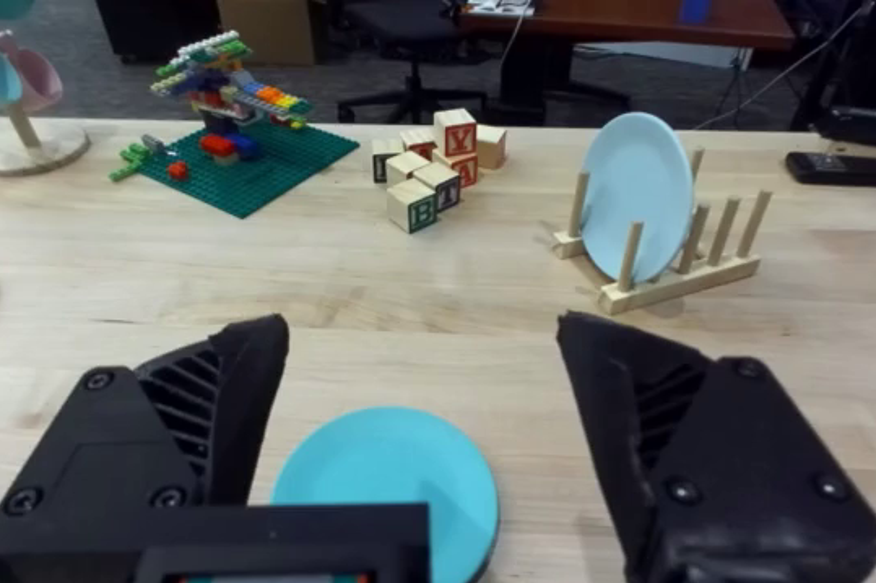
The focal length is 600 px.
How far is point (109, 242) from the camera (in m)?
0.483
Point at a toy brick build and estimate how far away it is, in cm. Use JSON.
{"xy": [226, 120], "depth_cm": 58.5}
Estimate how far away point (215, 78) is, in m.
0.541
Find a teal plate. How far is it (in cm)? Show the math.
Position in the image: (384, 489)
Edge pixels: (307, 436), (498, 531)
Apparent span = √((498 − 307)² + (531 − 436)²) = 213 px
True span ≈ 11.4 cm
Distance from the camera = focal length × true span ÷ apparent span = 600 × 11.4 ÷ 213 = 32.1 cm
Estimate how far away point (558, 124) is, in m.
2.573
